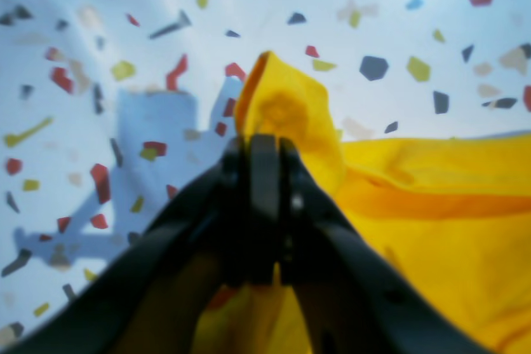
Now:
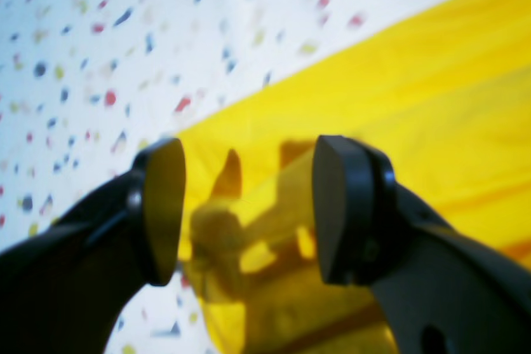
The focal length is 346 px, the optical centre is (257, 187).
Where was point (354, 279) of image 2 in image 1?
on the gripper
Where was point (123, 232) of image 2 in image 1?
on the gripper
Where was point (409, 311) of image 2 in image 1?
on the gripper
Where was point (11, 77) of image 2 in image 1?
out of view
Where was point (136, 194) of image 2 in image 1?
moved
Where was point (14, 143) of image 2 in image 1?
out of view
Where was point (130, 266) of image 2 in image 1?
on the gripper
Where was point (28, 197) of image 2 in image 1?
out of view
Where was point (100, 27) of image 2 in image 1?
out of view
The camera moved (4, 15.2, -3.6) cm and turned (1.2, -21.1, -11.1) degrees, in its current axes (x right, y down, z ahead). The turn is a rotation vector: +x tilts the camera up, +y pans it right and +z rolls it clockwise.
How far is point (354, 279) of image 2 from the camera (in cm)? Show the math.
Same point in image 1: it moves with the camera, so can't triangulate
Estimated depth ≈ 9.2 cm
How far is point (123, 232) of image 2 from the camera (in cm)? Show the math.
Same point in image 1: it moves with the camera, so can't triangulate
Estimated depth ≈ 8.4 cm
